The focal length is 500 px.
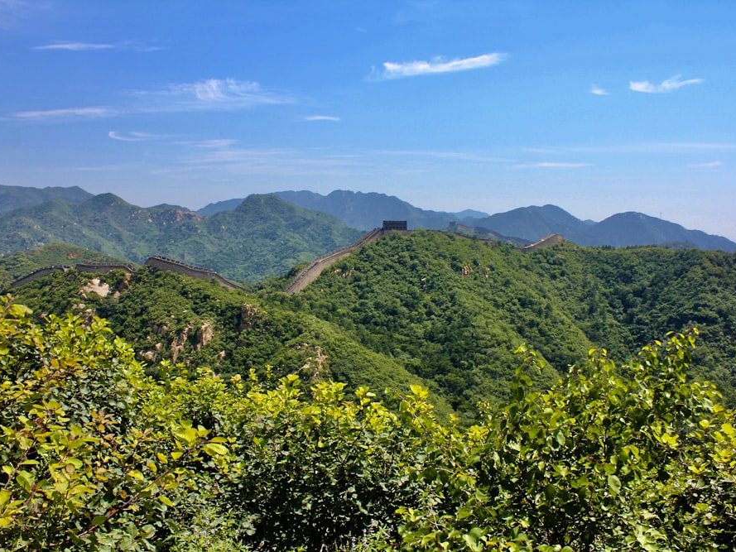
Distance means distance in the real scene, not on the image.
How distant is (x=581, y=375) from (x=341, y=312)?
149 feet

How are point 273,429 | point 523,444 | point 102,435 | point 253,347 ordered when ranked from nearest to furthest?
point 523,444 → point 102,435 → point 273,429 → point 253,347

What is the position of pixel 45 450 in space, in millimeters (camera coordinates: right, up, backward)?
(-2713, -1469, -4115)

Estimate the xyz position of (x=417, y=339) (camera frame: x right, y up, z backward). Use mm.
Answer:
(4738, -6135, -48293)

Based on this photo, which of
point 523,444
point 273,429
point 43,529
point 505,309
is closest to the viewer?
point 43,529

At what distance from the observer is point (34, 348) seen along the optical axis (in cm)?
759

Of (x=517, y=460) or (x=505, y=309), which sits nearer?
(x=517, y=460)

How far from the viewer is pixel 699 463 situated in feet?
18.0

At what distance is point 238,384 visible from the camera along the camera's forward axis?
11.5 metres

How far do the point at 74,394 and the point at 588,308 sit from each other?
6620 cm

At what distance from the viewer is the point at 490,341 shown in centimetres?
4467

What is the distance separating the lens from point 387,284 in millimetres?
57086

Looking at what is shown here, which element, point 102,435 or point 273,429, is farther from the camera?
point 273,429

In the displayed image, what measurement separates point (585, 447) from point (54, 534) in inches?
184

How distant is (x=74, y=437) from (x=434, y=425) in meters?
3.54

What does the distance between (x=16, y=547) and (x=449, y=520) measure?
3537 mm

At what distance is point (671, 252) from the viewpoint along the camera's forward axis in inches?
2813

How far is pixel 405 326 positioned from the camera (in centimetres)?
5092

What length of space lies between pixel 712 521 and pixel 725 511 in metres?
0.17

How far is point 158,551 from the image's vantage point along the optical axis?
6.29 metres

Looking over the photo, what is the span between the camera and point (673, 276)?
64806 mm

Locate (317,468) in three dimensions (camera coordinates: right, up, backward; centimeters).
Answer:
(-78, -294, -764)

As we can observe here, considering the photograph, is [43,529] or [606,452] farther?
[606,452]
